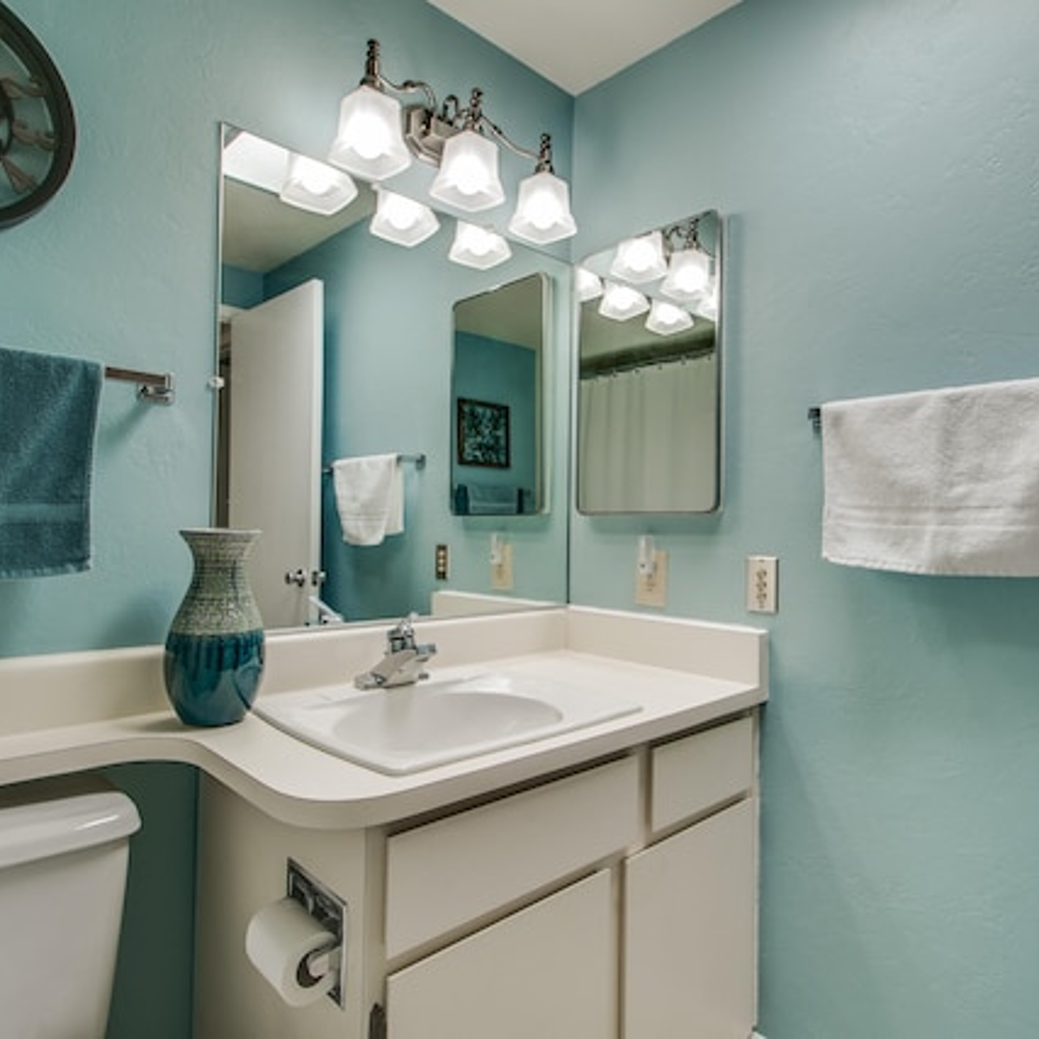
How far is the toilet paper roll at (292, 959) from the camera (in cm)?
86.0
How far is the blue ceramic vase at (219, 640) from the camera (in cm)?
106.1
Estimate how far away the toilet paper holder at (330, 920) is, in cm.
86.7
